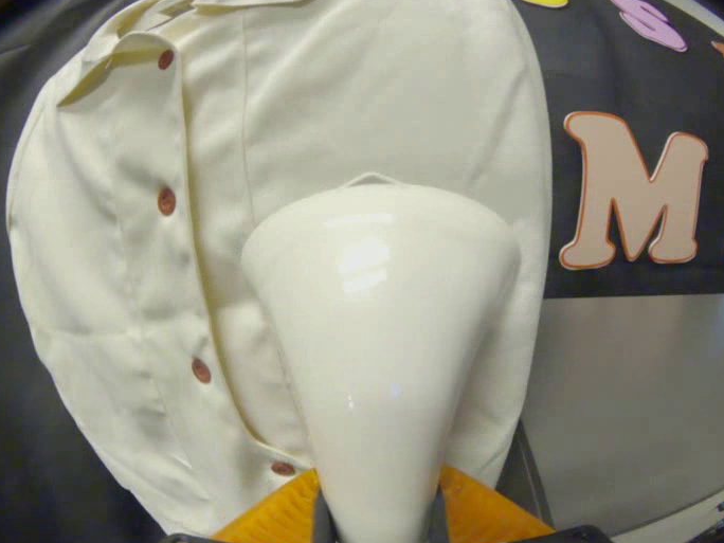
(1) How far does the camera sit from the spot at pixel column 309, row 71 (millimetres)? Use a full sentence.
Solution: The distance from the camera to the spot at pixel column 309, row 71 is 117 mm.
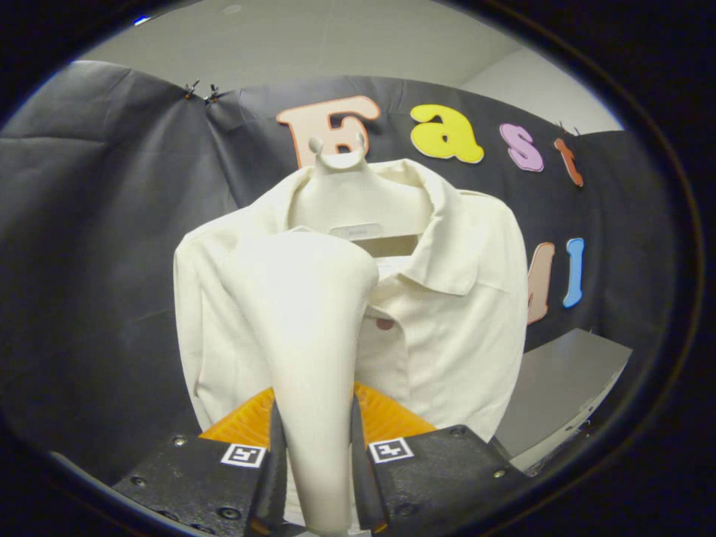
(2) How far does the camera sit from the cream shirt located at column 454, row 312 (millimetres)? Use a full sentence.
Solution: The distance from the camera to the cream shirt located at column 454, row 312 is 210 mm.
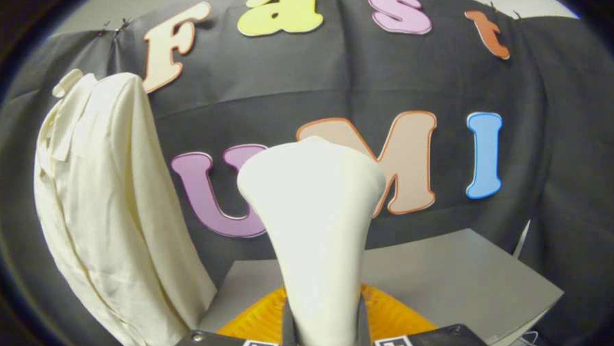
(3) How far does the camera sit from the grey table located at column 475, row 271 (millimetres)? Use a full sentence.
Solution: The distance from the camera to the grey table located at column 475, row 271 is 286 mm.
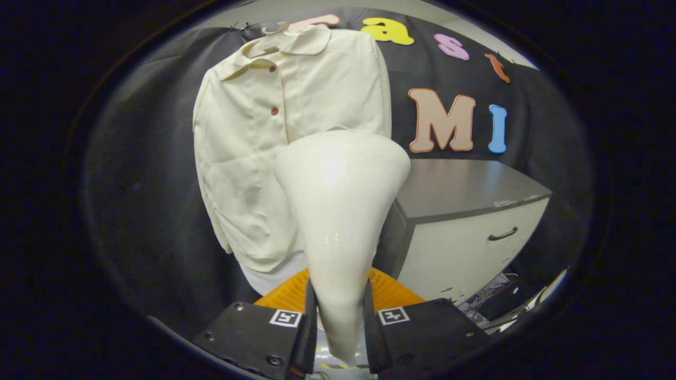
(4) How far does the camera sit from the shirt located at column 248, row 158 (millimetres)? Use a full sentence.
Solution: The distance from the camera to the shirt located at column 248, row 158 is 240 mm.
